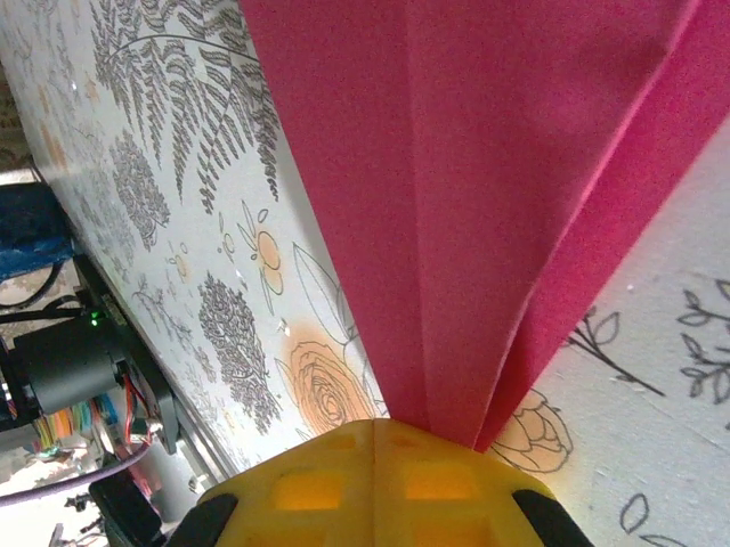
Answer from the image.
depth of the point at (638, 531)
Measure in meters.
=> Around 0.059 meters.
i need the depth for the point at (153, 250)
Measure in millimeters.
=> Its depth is about 206 millimeters.
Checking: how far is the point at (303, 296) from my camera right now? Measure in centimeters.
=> About 10.9 centimeters.
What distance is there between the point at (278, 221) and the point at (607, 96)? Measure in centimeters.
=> I'd say 7.8 centimeters.
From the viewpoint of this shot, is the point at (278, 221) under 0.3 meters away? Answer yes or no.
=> Yes
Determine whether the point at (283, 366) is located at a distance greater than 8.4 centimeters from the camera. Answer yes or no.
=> Yes
